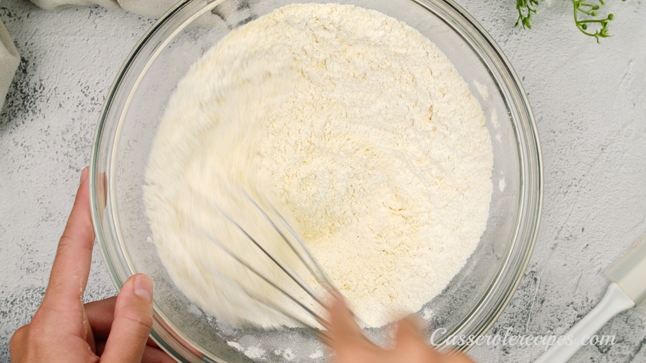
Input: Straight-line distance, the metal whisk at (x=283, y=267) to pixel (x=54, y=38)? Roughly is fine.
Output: about 8in
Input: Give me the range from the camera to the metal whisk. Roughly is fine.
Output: about 12in
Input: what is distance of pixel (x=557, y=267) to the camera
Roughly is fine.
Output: about 14in
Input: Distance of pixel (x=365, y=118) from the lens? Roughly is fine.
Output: about 12in
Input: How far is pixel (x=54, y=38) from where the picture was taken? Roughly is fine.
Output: about 14in
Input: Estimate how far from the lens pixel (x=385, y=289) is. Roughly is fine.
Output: about 12in
